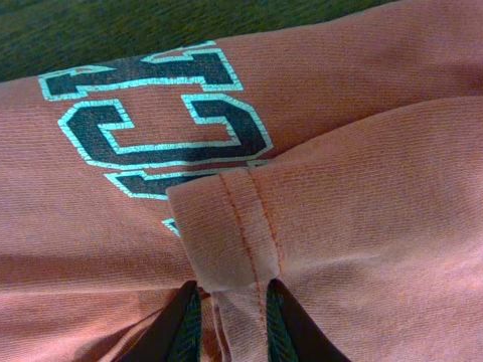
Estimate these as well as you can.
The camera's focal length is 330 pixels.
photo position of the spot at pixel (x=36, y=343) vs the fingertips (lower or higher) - lower
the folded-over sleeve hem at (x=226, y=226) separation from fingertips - 2.6 centimeters
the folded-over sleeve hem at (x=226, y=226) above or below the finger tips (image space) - above
